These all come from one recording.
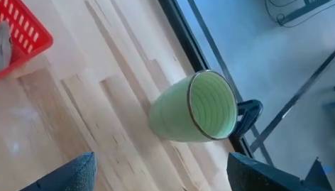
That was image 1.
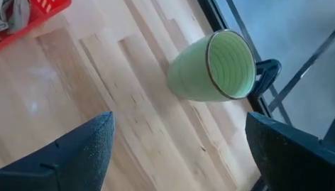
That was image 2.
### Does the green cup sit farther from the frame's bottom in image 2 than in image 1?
yes

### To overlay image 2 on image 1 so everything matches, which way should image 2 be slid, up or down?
down

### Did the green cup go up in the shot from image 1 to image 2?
yes

